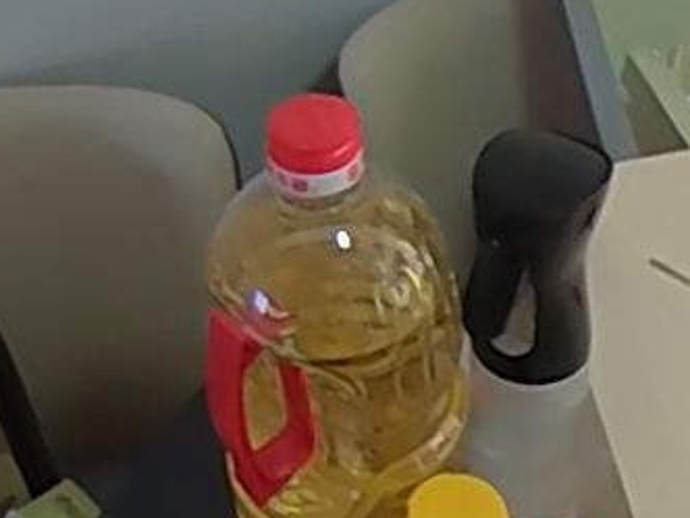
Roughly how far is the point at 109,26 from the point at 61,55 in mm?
46

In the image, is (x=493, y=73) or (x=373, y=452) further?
(x=493, y=73)

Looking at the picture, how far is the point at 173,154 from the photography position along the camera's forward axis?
2.716 feet

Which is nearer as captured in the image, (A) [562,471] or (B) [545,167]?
(B) [545,167]

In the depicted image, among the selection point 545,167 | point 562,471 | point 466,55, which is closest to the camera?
point 545,167

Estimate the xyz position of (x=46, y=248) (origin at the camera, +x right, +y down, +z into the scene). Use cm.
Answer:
(-20.7, -0.7, 83.1)

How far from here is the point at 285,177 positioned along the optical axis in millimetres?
431

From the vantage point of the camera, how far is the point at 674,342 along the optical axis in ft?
1.825

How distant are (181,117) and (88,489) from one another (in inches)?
10.23

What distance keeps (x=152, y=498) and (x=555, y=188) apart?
45.9 centimetres

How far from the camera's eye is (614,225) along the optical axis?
1.890 ft

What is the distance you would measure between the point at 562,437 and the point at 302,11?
1.348ft

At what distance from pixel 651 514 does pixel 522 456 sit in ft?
0.254

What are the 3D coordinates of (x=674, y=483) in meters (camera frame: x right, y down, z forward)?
(0.144, 0.098, 0.536)

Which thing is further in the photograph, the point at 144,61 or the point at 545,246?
the point at 144,61

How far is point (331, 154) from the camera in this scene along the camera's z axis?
0.427 metres

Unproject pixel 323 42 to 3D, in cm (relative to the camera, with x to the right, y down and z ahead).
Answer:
(-1.7, -16.5, 91.0)

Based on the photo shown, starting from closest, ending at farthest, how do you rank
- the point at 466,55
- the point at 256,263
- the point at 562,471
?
1. the point at 256,263
2. the point at 562,471
3. the point at 466,55

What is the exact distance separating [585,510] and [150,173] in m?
0.387

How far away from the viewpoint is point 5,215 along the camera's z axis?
81.7 centimetres

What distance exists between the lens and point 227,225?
49.5 cm

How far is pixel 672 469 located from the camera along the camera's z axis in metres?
0.537

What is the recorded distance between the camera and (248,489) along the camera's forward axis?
0.528m
